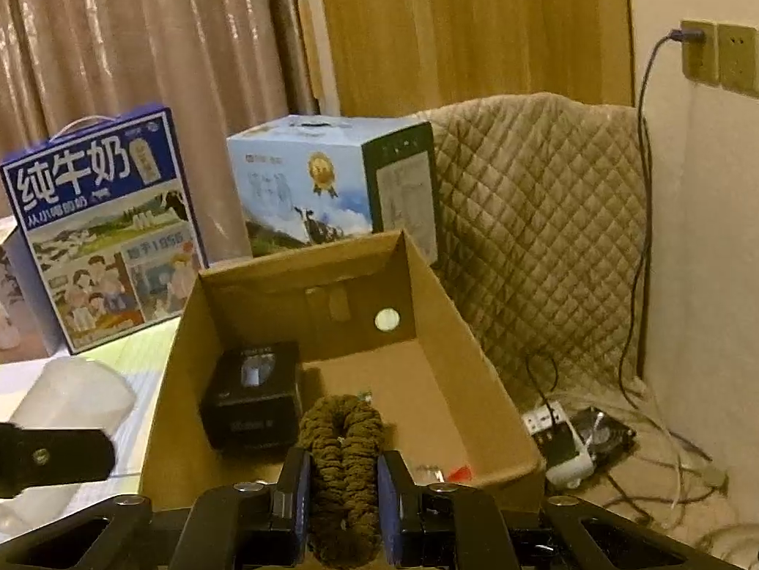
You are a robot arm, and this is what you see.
If you stood where the camera is, facing the same way, which way, right or left, would you turn your head to look straight at the black box at pixel (x=252, y=406)?
Answer:
Left.
If the black box at pixel (x=252, y=406) were dragged vertically to the bottom of the photo, would the bottom-left quarter contain it?
Answer:
Yes.
